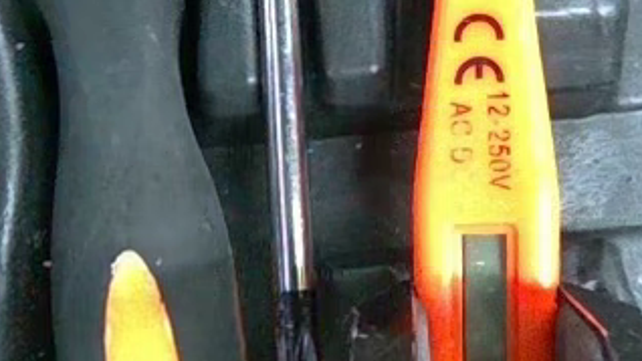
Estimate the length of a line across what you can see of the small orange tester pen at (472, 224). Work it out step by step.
Real span ≈ 1.7 cm
Edges: (414, 224), (558, 224)
Span in pixels = 558 - 414 = 144 px
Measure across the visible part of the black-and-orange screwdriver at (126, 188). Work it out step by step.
Real span ≈ 1.8 cm
Edges: (58, 197), (210, 179)
Span in pixels = √((210 - 58)² + (197 - 179)²) = 153 px
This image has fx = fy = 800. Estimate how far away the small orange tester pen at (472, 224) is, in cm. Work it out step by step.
Depth = focal length × real span / span in pixels = 800 × 1.7 / 144 = 9.4 cm
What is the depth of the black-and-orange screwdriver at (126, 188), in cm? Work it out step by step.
Depth = focal length × real span / span in pixels = 800 × 1.8 / 153 = 9.4 cm
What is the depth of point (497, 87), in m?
0.092
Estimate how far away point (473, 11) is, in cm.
9.2
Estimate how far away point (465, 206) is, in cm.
9.2
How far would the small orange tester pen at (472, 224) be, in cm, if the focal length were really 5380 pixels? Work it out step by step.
Depth = focal length × real span / span in pixels = 5380 × 1.7 / 144 = 63.5 cm
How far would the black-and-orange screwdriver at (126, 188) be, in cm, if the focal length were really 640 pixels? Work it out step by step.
Depth = focal length × real span / span in pixels = 640 × 1.8 / 153 = 7.5 cm
